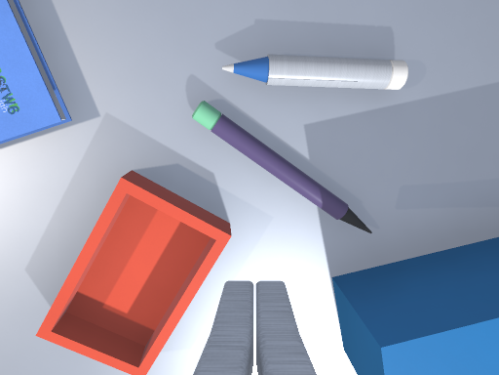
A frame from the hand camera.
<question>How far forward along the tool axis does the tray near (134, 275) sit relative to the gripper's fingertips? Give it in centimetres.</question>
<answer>6.7 centimetres</answer>
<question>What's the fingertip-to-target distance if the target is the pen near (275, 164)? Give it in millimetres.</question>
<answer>80 millimetres</answer>
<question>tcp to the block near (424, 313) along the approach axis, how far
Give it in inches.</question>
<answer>1.5 inches</answer>
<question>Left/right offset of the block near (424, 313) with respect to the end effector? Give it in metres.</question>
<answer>right 0.081 metres</answer>
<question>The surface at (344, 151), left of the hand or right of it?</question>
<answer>right</answer>
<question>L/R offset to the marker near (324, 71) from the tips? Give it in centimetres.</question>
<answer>right 3.3 centimetres</answer>
